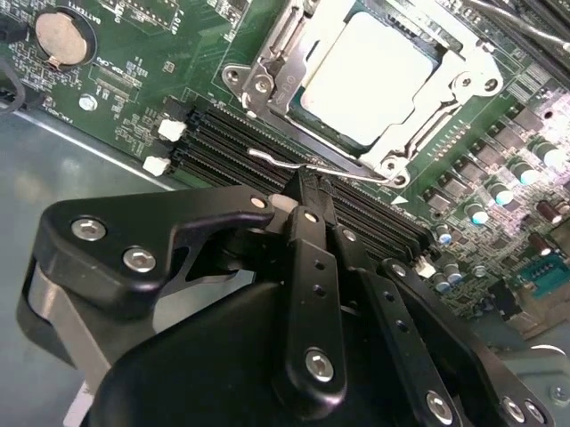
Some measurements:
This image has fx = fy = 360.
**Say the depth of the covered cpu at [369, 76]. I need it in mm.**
141 millimeters.

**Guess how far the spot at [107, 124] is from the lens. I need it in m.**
0.168 meters.

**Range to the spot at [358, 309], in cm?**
9.3 centimeters.

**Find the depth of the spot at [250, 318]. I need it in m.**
0.074 meters.

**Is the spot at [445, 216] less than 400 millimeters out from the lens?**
Yes.

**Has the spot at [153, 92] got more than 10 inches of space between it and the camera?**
No.

